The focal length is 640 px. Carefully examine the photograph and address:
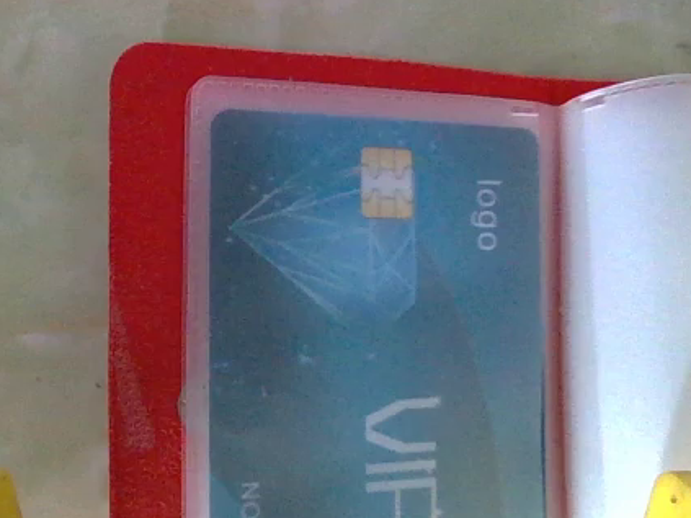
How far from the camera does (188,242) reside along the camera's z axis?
0.097 metres

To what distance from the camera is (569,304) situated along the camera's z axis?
10.9 centimetres

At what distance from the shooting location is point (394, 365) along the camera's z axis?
0.100 metres

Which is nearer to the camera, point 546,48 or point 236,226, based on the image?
point 236,226

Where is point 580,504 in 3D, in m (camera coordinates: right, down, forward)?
(0.039, 0.040, 0.106)

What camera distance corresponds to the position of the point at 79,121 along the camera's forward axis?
110mm

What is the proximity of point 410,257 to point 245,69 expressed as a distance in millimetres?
39

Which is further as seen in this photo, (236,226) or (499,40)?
(499,40)

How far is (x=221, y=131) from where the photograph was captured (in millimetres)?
98

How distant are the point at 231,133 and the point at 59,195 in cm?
3.4

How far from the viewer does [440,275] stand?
0.102 m

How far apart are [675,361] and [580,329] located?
1.5cm

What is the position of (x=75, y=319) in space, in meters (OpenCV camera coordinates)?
(-0.046, 0.010, 0.108)

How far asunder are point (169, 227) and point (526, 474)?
69 millimetres

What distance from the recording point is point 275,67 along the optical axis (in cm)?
10.1

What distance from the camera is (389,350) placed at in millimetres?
100

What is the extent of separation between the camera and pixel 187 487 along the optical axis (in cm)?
9.4

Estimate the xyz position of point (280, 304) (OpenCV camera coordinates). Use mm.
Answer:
(-10, 7, 97)

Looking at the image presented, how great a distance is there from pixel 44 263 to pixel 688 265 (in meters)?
0.106
